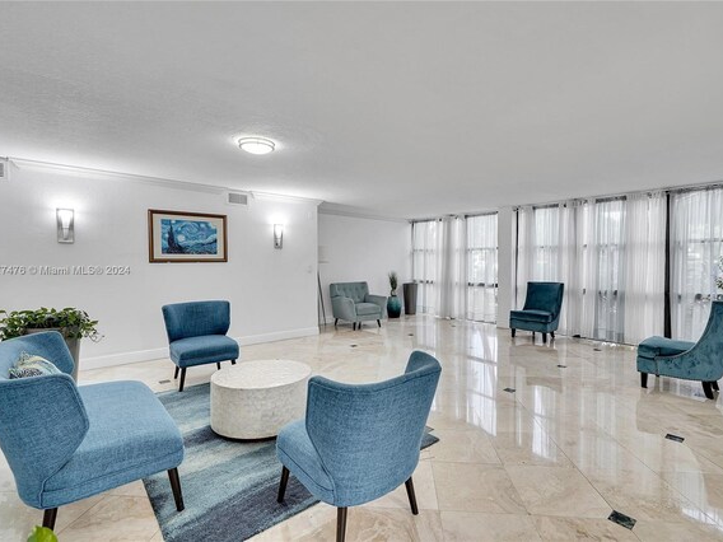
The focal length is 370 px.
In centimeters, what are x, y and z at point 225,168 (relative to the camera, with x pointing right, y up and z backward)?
(-167, 126, -461)

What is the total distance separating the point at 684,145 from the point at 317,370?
183 inches

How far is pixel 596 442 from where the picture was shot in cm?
283

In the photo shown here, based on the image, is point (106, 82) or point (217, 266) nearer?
point (106, 82)

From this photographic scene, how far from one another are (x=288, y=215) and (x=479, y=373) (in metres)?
4.11

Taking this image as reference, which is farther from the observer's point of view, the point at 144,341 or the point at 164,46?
the point at 144,341

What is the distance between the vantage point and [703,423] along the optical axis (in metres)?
3.13

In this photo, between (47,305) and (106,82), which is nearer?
(106,82)

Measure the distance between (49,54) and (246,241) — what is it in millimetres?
4076

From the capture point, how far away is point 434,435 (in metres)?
2.99

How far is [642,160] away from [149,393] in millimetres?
5313

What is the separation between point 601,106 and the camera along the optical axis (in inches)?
105

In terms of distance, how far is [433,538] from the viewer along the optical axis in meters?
1.87

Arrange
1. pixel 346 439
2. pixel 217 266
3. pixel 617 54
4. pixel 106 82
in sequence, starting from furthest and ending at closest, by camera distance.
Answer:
pixel 217 266 > pixel 106 82 > pixel 617 54 > pixel 346 439

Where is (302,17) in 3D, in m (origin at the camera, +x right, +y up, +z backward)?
(-0.28, 1.20, -1.76)

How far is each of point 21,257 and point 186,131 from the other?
2830 mm

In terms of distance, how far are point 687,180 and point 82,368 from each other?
8.46 metres

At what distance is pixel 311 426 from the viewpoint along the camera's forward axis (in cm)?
168

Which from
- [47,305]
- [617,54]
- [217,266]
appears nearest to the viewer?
[617,54]

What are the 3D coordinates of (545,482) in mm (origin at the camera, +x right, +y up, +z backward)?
(1183, -1361, -2326)

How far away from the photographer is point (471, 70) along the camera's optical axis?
2202mm

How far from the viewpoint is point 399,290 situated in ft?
32.6

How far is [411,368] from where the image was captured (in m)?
2.05
